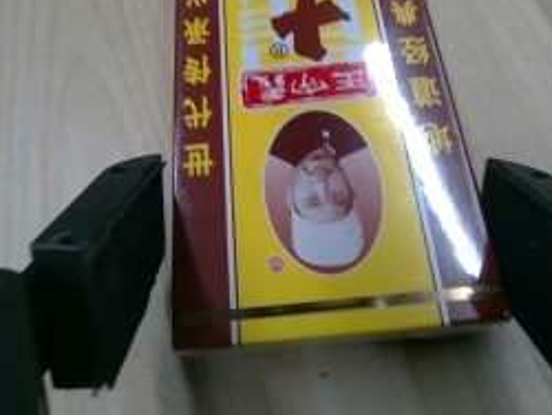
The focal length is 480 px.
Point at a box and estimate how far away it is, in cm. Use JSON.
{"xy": [330, 239], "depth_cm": 8.6}
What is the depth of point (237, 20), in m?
0.11
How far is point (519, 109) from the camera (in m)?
0.12
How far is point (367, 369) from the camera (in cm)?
10.1
